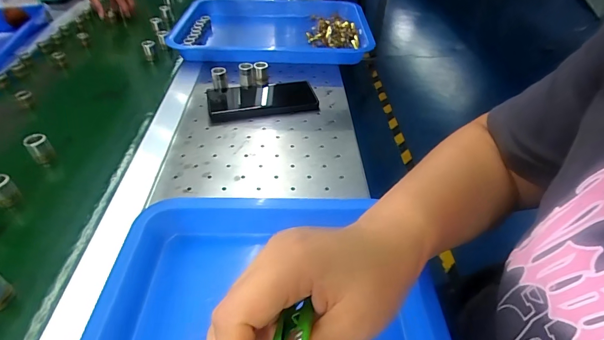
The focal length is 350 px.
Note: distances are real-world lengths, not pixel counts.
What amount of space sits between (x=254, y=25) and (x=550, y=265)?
2.595 feet

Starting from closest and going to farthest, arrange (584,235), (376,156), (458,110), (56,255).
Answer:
(584,235)
(56,255)
(376,156)
(458,110)

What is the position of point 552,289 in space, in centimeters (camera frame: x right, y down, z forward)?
(13.9, 6.6, 19.5)

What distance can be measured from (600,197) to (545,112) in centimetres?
9.7

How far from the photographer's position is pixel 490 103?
2172mm

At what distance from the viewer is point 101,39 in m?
0.874

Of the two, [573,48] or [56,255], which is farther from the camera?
[573,48]

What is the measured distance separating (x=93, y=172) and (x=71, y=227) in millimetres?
84

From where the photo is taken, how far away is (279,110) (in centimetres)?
51.4

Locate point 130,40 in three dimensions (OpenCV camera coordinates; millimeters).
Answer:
(-441, -331, 902)

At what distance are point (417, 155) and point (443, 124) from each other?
36.8cm

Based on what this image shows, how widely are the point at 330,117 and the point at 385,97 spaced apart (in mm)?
1497

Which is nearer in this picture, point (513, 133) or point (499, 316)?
point (499, 316)

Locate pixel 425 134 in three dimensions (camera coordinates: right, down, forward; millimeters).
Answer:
(604, -175, 1719)

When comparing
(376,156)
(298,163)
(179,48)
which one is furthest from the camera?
(376,156)

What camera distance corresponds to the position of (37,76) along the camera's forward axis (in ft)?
2.062

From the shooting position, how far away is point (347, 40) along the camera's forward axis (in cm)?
65.7

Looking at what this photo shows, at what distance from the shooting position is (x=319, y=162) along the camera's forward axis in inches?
17.09

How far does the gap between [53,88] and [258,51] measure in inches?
14.31

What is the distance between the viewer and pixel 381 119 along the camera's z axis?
1.716 metres

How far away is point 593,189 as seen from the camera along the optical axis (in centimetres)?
18.5

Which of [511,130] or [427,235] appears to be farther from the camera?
[511,130]

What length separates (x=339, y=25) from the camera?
0.700m
